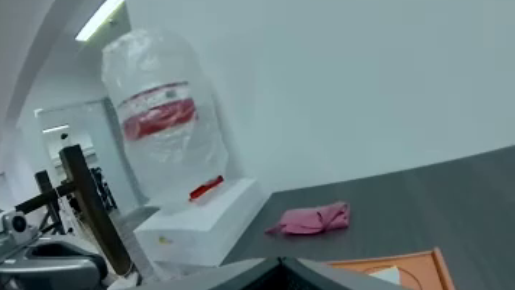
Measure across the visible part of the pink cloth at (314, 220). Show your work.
True size ≈ 17.1 cm
Endpoints: (274, 226), (349, 215)
Apparent size = √((349 - 274)² + (226 - 215)²) = 76 px
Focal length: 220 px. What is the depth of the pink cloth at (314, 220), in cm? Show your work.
Distance from the camera = focal length × true size / apparent size = 220 × 17.1 / 76 = 49.5 cm
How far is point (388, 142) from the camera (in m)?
0.577
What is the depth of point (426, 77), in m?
0.495
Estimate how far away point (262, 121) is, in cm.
65.9
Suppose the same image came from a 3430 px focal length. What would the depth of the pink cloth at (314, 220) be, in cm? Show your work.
Distance from the camera = focal length × true size / apparent size = 3430 × 17.1 / 76 = 771.8 cm
